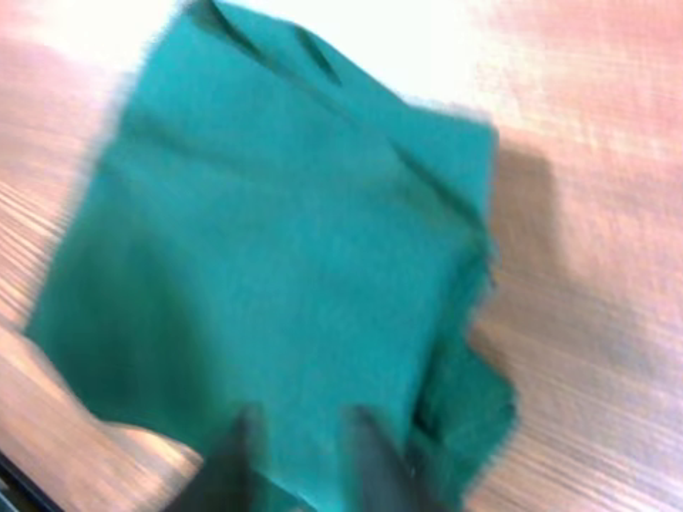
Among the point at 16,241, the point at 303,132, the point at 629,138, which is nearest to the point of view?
the point at 629,138

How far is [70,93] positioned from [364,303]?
30.9cm

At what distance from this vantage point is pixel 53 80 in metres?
0.360

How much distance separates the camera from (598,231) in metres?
0.203

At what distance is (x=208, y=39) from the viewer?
0.261 meters

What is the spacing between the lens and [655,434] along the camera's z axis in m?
0.195

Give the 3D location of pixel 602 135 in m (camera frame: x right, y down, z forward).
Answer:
(0.110, -0.051, 0.202)

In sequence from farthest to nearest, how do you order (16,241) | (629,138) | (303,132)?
1. (16,241)
2. (303,132)
3. (629,138)

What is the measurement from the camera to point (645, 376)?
7.72 inches

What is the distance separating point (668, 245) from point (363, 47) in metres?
0.169

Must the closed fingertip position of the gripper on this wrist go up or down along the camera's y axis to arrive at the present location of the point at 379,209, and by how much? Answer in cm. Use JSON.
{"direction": "up", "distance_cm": 5.5}

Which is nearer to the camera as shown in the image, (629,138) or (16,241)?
(629,138)

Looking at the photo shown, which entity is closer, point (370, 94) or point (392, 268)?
point (392, 268)

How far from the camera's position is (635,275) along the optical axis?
7.77 inches

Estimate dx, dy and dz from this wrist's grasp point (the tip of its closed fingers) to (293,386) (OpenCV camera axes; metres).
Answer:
(-0.016, 0.024, 0.113)

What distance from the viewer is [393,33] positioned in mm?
240

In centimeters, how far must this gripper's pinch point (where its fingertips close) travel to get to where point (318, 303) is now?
11.4

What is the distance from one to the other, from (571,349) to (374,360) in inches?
3.41

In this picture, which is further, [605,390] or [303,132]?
[303,132]

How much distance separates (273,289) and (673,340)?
0.551 feet

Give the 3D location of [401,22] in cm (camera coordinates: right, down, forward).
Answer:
(3.1, -12.0, 23.8)

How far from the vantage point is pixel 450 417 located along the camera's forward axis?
8.29 inches

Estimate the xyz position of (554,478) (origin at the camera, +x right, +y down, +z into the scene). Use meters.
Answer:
(0.094, 0.099, 0.210)

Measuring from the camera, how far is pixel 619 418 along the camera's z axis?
0.200 metres

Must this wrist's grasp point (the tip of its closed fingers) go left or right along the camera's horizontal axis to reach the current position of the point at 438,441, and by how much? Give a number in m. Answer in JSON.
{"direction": "right", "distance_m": 0.050}

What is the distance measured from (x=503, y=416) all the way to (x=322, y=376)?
0.086 metres

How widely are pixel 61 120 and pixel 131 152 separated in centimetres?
13.9
